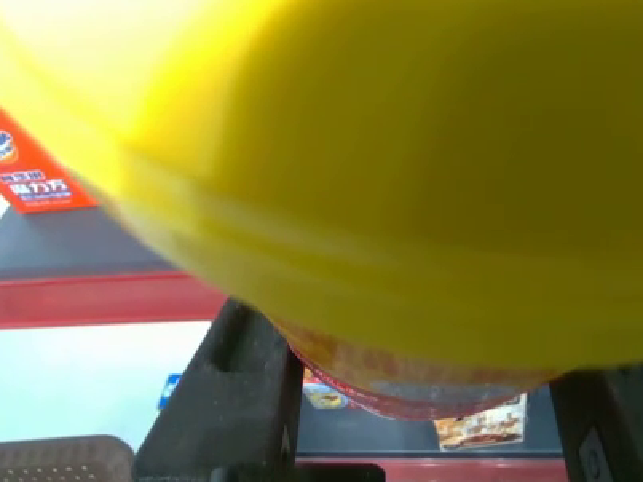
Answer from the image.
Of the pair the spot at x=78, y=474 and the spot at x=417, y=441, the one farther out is the spot at x=417, y=441.
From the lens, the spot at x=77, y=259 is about 40.5 centimeters away.
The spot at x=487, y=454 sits 62.6 centimeters from the camera.
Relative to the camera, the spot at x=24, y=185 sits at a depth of 43.3 centimeters.
